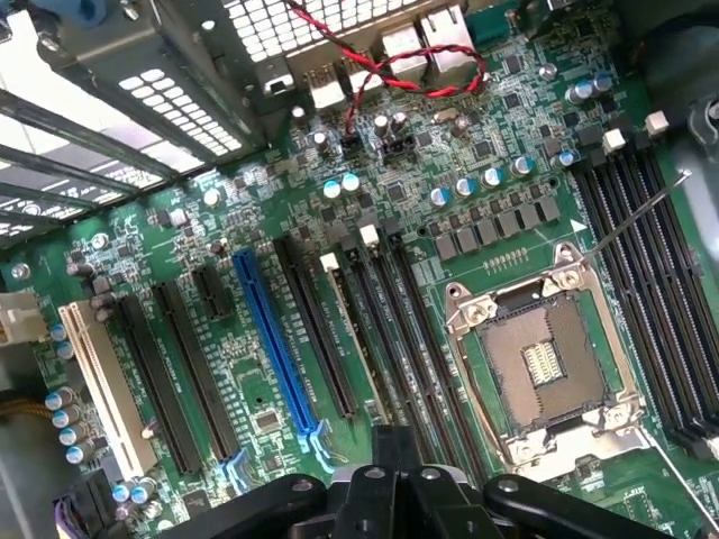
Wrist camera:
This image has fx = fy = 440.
nearer the camera, the point at (155, 237) or the point at (258, 45) - the point at (258, 45)
the point at (701, 389) → the point at (353, 283) length - 17.3 cm
distance from camera to the point at (136, 343) - 20.6 cm
the point at (126, 416) observed depth - 20.4 cm
distance from camera to the point at (629, 110) - 20.9 cm
